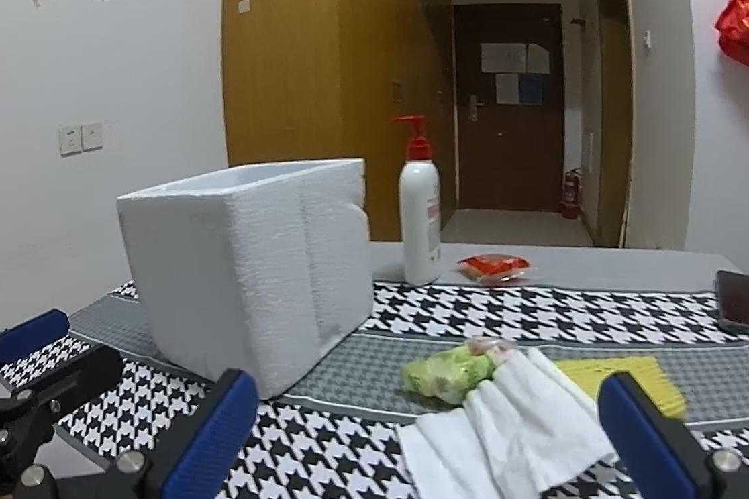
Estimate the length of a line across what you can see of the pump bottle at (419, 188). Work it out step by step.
Real span: about 19.9 cm
Edge pixels: (417, 115), (422, 284)
Apparent span = sqrt((422 - 417)^2 + (284 - 115)^2) = 169 px
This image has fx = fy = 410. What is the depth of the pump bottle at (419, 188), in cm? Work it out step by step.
Depth = focal length * real span / apparent span = 410 * 19.9 / 169 = 48.3 cm
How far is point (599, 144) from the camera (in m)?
2.717
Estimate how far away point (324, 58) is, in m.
1.419
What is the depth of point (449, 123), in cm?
360.5
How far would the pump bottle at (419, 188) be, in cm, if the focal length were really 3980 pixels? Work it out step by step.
Depth = focal length * real span / apparent span = 3980 * 19.9 / 169 = 468.7 cm
